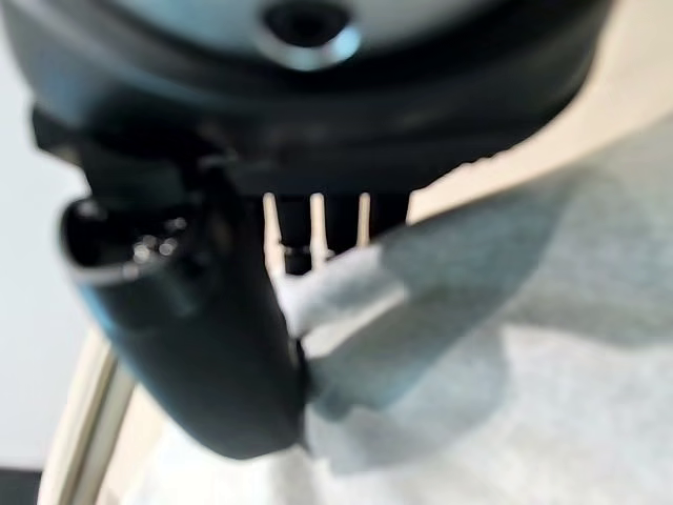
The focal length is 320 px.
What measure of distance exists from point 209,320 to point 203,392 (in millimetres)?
22

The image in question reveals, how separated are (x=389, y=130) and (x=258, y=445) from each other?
3.53 inches

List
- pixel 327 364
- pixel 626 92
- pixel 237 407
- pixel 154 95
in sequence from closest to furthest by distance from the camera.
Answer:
pixel 154 95 → pixel 237 407 → pixel 327 364 → pixel 626 92

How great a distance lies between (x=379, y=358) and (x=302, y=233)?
0.175 feet

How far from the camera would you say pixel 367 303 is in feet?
0.396

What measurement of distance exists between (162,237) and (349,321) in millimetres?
77

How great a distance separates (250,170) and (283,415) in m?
0.066

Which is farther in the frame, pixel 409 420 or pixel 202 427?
pixel 409 420

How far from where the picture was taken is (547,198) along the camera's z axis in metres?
0.118

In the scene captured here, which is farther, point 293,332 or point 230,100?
point 293,332

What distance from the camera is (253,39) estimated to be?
1.64 inches

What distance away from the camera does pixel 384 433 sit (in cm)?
11.1

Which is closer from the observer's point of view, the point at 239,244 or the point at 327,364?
the point at 239,244

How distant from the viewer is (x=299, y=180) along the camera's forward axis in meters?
0.065

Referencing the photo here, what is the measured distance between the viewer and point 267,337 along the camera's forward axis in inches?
2.99

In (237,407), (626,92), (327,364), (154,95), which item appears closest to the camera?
(154,95)

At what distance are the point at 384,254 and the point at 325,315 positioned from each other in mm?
32

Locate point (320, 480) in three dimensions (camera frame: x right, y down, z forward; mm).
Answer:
(-5, 76, 112)

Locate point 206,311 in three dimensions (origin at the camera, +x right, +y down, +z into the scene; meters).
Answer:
(-0.025, 0.009, 0.063)

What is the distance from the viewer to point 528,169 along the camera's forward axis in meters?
0.335

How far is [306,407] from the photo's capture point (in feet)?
0.350

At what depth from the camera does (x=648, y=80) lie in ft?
0.834

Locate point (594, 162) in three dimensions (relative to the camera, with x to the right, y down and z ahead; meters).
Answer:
(0.097, -0.038, 0.118)
